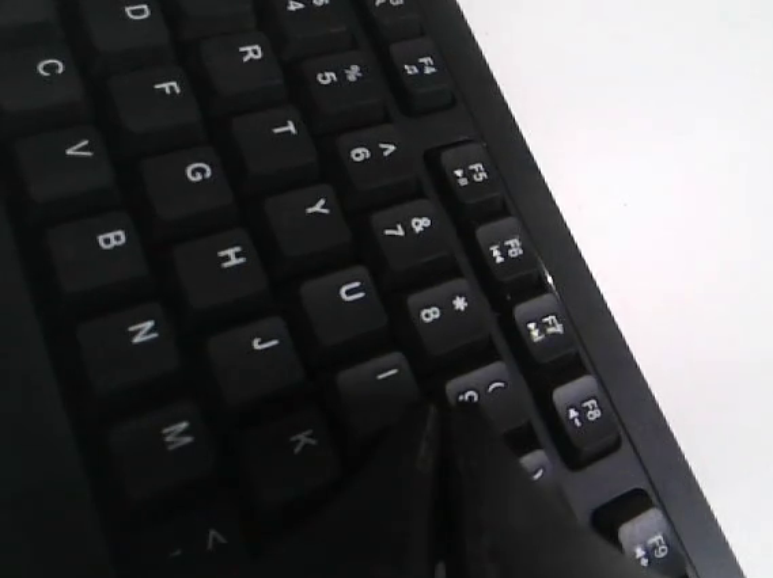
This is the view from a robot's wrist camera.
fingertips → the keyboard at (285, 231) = 6 cm
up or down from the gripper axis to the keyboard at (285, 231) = up
